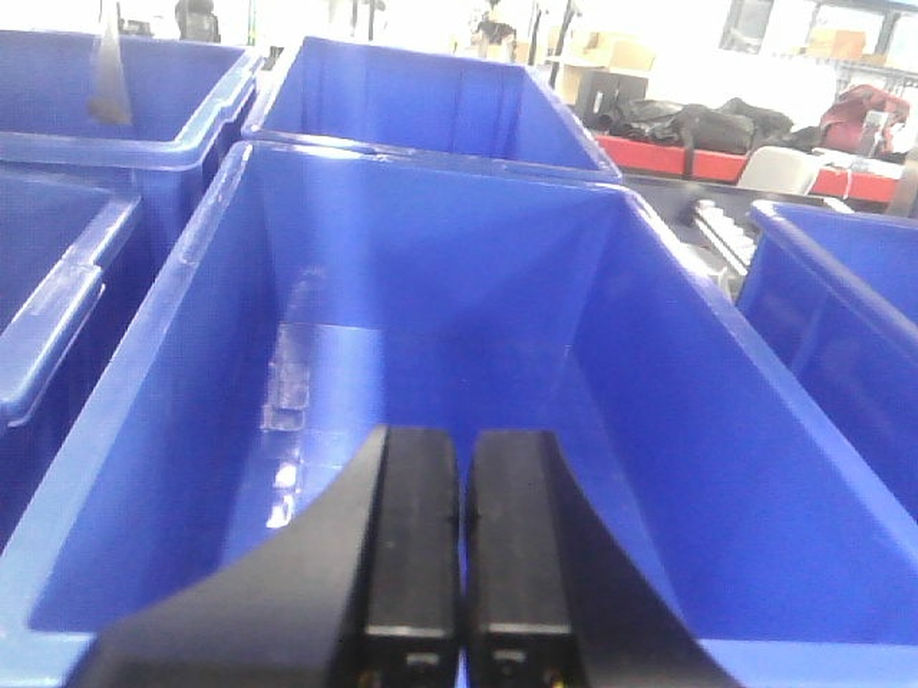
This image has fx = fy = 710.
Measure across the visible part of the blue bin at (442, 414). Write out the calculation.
Physical span ≈ 35.0 cm
Endpoints: (82, 414), (824, 416)
Span in the image = √((824 - 82)² + (416 - 414)²) = 742 px
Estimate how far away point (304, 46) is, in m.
0.962
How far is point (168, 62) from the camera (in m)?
0.794
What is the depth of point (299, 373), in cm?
59.6
